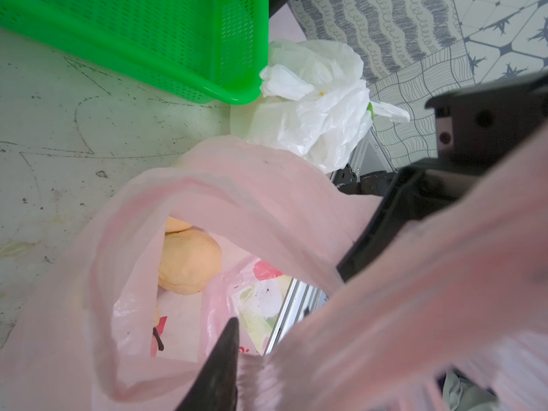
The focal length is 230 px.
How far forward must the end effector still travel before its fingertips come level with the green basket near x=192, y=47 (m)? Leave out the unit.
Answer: 0.350
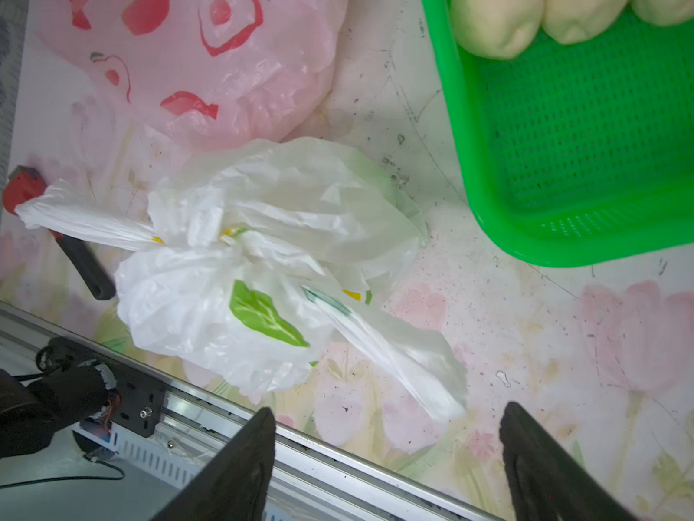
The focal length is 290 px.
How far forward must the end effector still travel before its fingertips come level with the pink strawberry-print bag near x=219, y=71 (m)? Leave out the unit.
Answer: 0.239
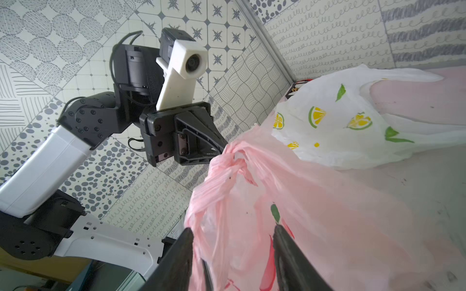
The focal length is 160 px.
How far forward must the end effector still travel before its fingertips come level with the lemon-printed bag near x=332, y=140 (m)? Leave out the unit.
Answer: 0.263
